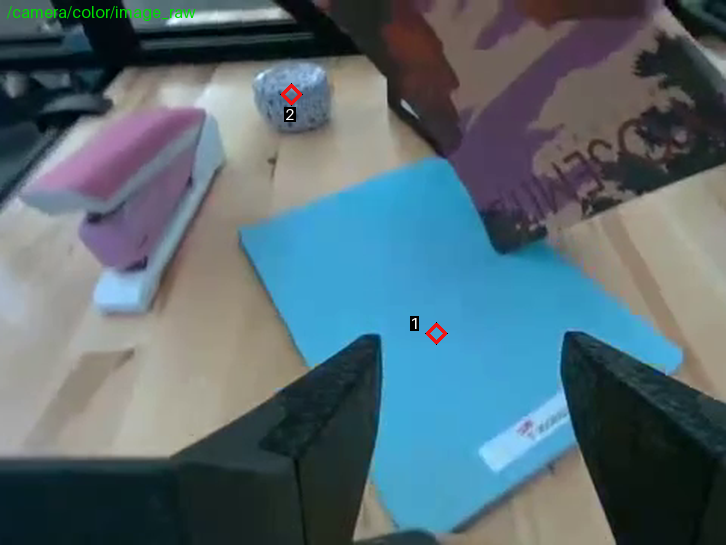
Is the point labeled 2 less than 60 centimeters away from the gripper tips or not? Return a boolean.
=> true
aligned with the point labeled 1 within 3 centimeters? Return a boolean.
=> false
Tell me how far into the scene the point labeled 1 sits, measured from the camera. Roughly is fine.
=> I'd say 25 centimeters.
